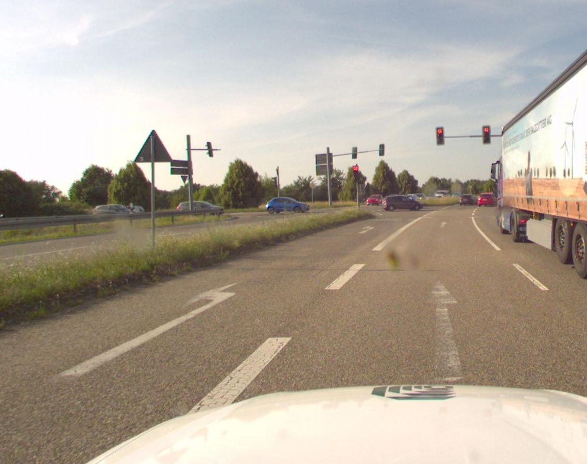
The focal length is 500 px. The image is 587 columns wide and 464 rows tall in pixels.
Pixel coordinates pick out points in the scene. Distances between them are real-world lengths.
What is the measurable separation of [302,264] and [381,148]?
49393mm

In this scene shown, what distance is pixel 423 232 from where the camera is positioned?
66.9 feet

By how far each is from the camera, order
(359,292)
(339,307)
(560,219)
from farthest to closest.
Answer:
(560,219)
(359,292)
(339,307)

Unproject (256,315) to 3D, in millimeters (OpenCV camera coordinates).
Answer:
(-407, 1048, 6758)

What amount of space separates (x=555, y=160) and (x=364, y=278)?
4688 mm

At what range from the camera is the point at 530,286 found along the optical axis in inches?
304

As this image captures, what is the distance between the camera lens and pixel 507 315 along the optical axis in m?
6.00

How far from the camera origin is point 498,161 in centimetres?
1934

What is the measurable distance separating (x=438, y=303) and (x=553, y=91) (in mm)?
5957

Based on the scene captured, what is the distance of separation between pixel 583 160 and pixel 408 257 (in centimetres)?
524

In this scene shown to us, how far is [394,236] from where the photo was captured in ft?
61.3

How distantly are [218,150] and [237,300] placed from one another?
44.2 m

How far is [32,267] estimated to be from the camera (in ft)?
30.0

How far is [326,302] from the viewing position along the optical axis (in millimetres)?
7367

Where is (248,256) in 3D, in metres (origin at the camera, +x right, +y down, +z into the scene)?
(-1.07, 0.61, 13.86)

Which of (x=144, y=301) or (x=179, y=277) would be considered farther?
(x=179, y=277)

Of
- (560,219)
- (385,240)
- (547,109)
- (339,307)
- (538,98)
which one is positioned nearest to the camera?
(339,307)

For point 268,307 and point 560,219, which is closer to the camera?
point 268,307

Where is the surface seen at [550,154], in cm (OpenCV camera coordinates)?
(563, -166, 1003)

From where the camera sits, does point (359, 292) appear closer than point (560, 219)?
Yes

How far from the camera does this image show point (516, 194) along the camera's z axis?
46.2 ft

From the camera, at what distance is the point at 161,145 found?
12149 millimetres

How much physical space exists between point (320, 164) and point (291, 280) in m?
54.2
